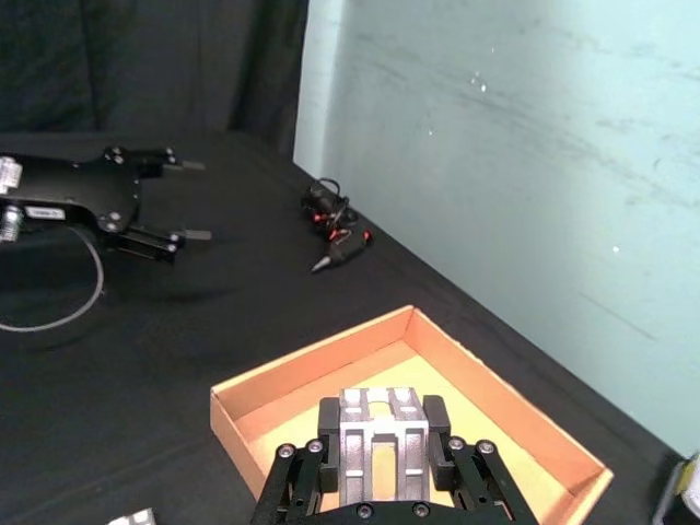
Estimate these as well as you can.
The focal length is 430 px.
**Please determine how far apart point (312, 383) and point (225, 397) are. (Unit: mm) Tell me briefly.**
The 3D distance between point (312, 383) and point (225, 397) comes to 83 millimetres.

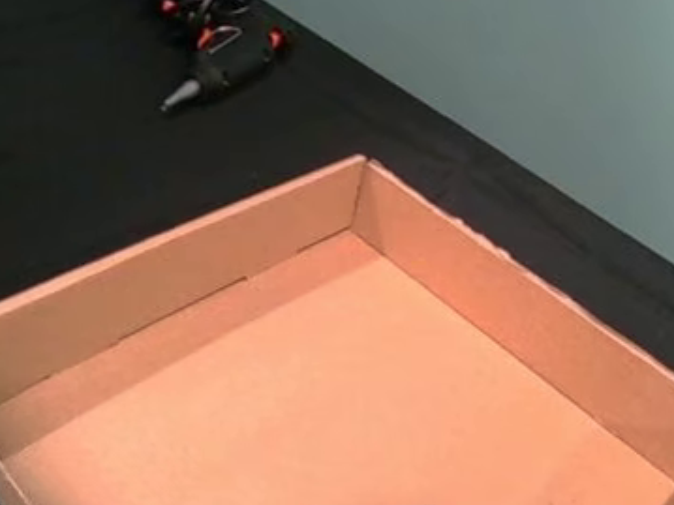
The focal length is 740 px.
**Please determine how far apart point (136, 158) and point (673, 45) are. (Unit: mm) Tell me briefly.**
The 3D distance between point (136, 158) and point (673, 45) comes to 468 millimetres.

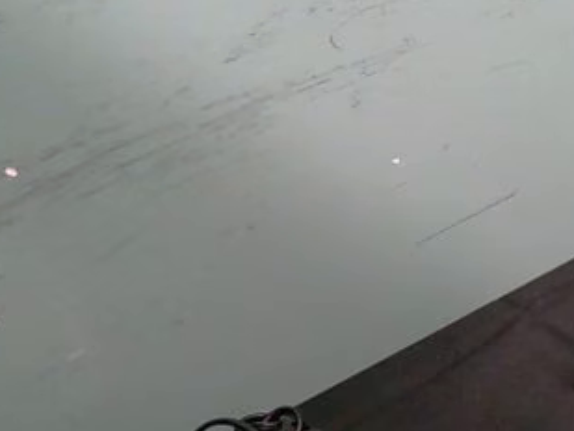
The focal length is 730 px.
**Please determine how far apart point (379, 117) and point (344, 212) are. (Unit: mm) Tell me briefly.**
The 3D distance between point (379, 117) and point (344, 212) comes to 98 millimetres.

